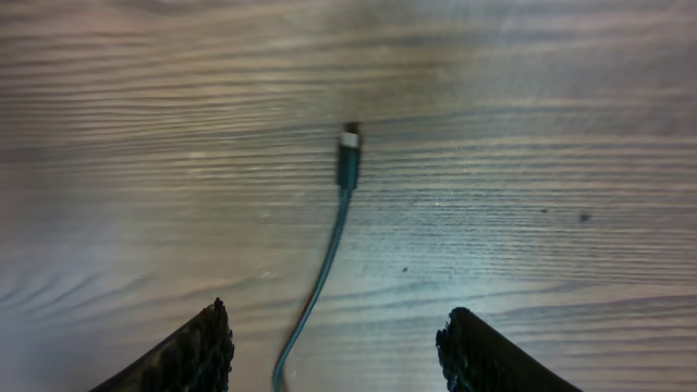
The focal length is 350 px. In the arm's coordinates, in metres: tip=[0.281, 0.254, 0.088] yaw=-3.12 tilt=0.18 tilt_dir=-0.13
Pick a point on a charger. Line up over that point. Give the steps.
Charger: at (347, 167)
Spot straight below the gripper: (379, 191)
Gap right in the picture ≈ -0.016 m
Gap up in the picture ≈ 0.013 m
Picture right, in the arm's axes = (cos(yaw), sin(yaw)) = (cos(-3.12), sin(-3.12)) = (-1.000, -0.022)
Picture up, in the arm's axes = (-sin(yaw), cos(yaw)) = (0.022, -1.000)
Move = gap right × picture right + gap up × picture up = -0.016 × (-1.000, -0.022) + 0.013 × (0.022, -1.000) = (0.016, -0.013) m
Goal = tip + move = (0.281, 0.254) + (0.016, -0.013) = (0.297, 0.241) m
Length of the move = √(0.016² + (-0.013)²) = 0.021 m
Lined up before moving (within 0.02 m)? 0.021 ≥ 0.02, so no
